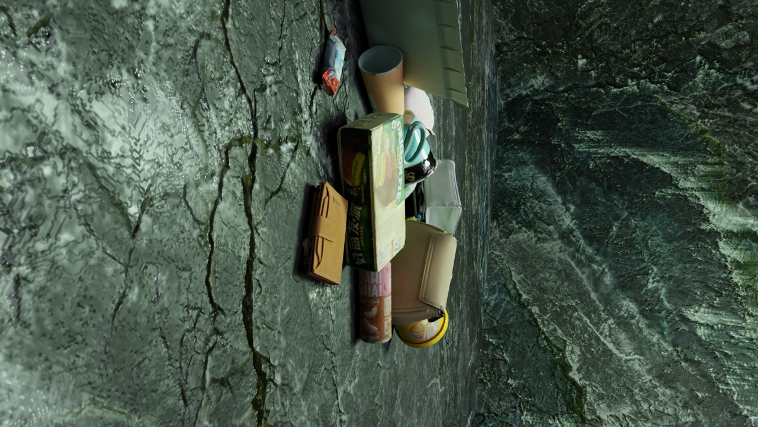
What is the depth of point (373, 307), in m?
0.930
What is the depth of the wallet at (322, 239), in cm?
78.4
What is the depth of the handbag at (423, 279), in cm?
105.5
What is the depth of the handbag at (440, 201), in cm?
132.5
